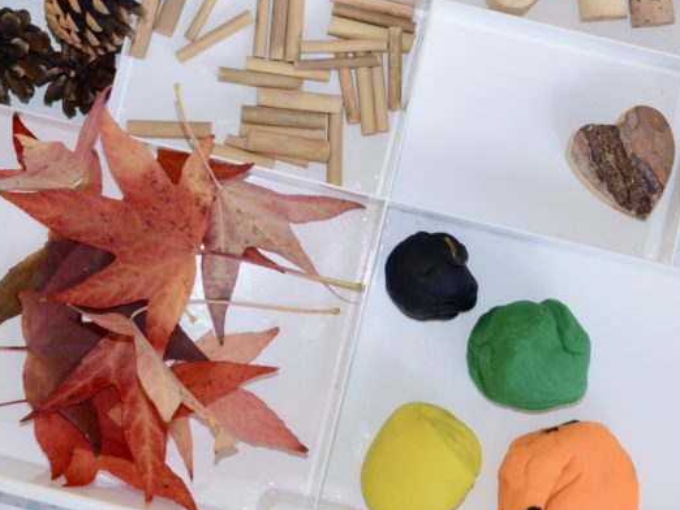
- breadth of the green play dough at <529, 354>: 1.8 inches
- spatial distance the yellow play dough at <418, 469> to the wooden heart at <625, 159>: 5.8 inches
- the wooden heart at <625, 159> width across: 1.7 inches
- d(the green play dough at <529, 354>, the orange play dough at <566, 488>): 2.1 inches
- measured depth of the wooden heart at <625, 159>: 26.1 inches
